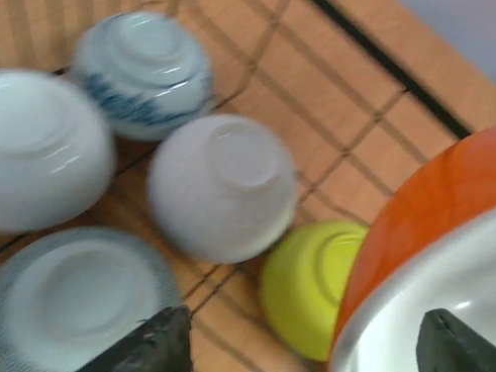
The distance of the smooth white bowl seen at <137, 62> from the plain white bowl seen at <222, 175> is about 11.1 centimeters.
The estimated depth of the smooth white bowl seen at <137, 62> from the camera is 28.7 centimeters.
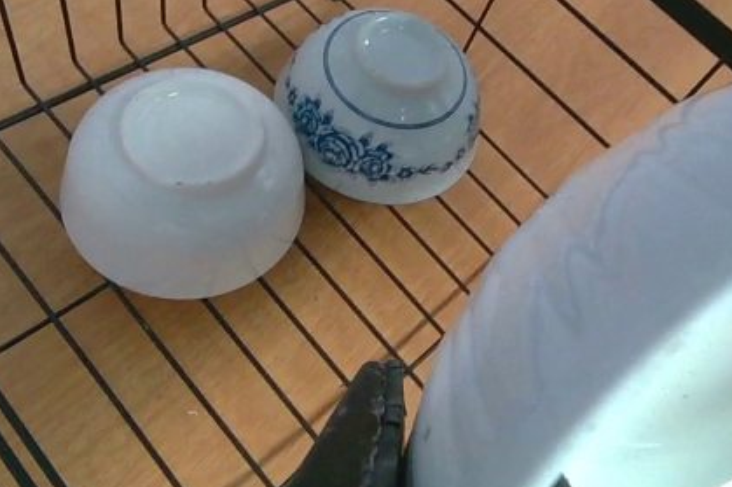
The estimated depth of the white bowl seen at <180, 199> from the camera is 27.5 centimeters.
